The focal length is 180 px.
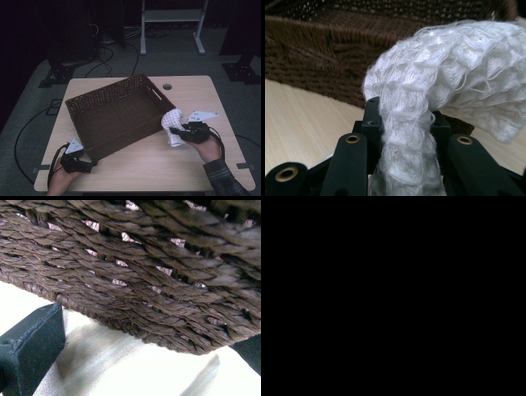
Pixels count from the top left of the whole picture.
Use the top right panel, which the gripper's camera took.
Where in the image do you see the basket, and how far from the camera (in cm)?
[309, 45], 17.4 cm

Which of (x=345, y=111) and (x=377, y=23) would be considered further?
(x=377, y=23)

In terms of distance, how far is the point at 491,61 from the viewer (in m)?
0.079

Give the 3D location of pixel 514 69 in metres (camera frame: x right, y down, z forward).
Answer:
(0.051, -0.012, 0.081)

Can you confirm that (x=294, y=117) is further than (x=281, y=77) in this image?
No

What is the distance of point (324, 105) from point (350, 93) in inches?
2.06

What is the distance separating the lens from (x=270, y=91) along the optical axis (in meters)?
0.263

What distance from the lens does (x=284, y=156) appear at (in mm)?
198

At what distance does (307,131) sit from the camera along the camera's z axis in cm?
21.9

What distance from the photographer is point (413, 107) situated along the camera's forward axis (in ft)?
0.234

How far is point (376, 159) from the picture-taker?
78 millimetres

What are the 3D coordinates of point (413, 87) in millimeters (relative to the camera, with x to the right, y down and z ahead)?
(7, -4, 72)

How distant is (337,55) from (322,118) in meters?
0.101

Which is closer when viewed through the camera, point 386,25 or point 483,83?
point 483,83

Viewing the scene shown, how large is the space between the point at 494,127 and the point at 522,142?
0.471 ft

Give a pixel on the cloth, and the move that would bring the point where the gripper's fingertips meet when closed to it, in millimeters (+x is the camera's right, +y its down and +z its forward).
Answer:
[453,86], offset (25, -14, -35)

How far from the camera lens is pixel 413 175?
0.066m

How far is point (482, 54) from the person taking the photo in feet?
0.248

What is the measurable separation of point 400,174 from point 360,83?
0.146m
